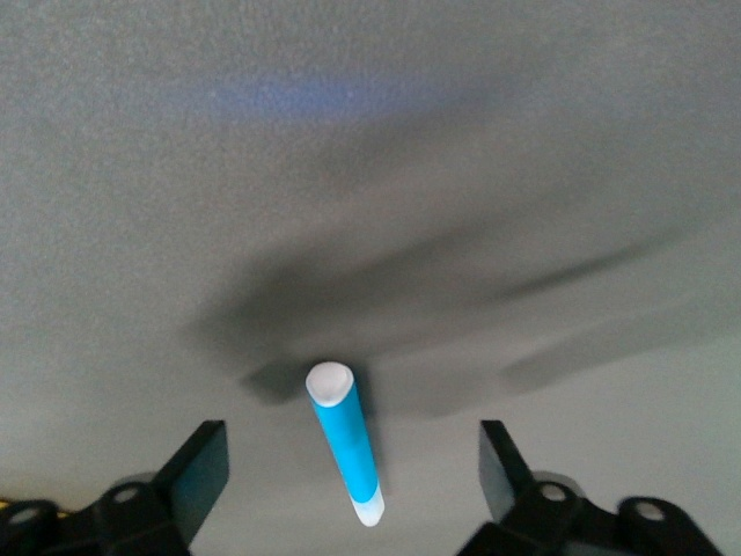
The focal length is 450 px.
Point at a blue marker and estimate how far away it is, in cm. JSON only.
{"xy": [330, 381], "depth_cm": 14.0}
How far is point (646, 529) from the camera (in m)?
0.09
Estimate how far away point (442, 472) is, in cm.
21.5
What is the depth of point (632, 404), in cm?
17.6
